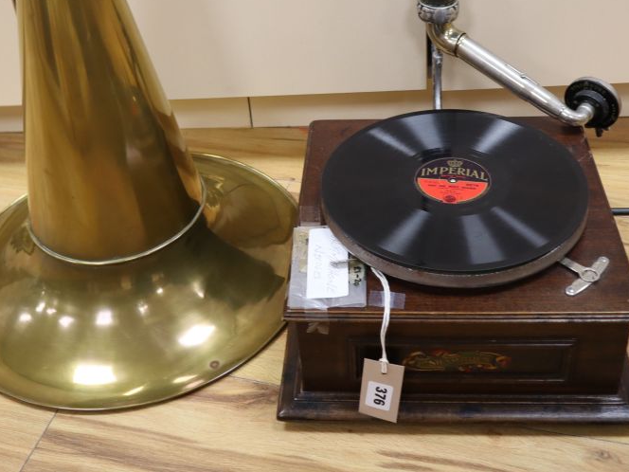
The object referred to as the 78rpm record located at (454,198) is roughly 0.242 m long.
The distance of the table gramophone located at (475,255) from the wooden gramophone case located at (476,331) is about 0.066 m.
